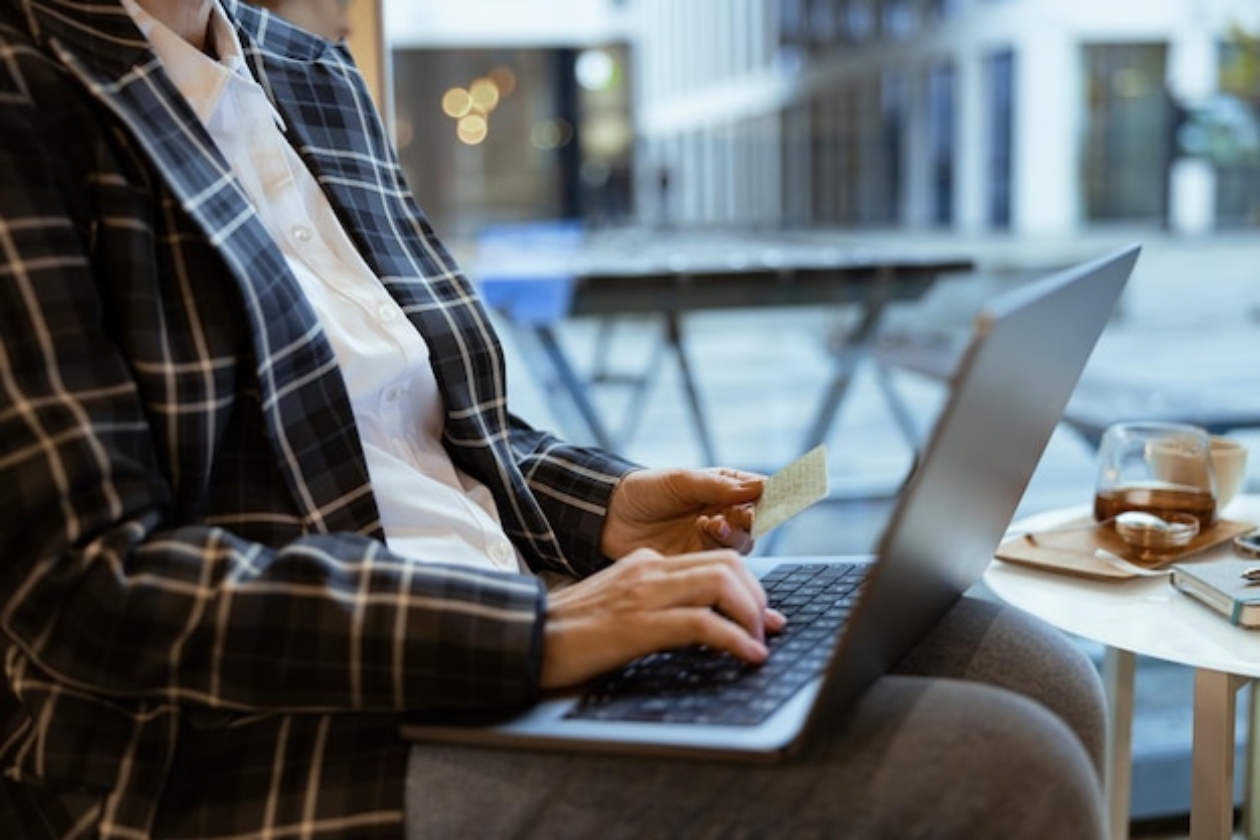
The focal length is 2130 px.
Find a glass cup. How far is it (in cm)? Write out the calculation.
Pixel: (1156, 472)
Edges: (1097, 466), (1214, 480)
Apparent span = sqrt((1214 - 1097)**2 + (480 - 466)**2) = 118 px
Actual span ~ 8.2 cm
Depth = focal length * actual span / apparent span = 2130 * 8.2 / 118 = 148.0 cm
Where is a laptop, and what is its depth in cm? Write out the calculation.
Pixel: (862, 591)
Edges: (445, 742), (1134, 258)
Apparent span = sqrt((1134 - 445)**2 + (742 - 258)**2) = 842 px
Actual span ~ 40.9 cm
Depth = focal length * actual span / apparent span = 2130 * 40.9 / 842 = 103.5 cm
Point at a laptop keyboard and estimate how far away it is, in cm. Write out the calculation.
Pixel: (727, 673)
Edges: (582, 718), (864, 573)
Apparent span = sqrt((864 - 582)**2 + (718 - 573)**2) = 317 px
Actual span ~ 16.0 cm
Depth = focal length * actual span / apparent span = 2130 * 16.0 / 317 = 107.5 cm
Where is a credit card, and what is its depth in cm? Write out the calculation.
Pixel: (792, 490)
Edges: (753, 538), (826, 446)
Apparent span = sqrt((826 - 753)**2 + (538 - 446)**2) = 117 px
Actual span ~ 6.8 cm
Depth = focal length * actual span / apparent span = 2130 * 6.8 / 117 = 123.8 cm
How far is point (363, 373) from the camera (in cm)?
118.7
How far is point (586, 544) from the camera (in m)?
1.325
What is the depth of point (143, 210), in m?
1.074
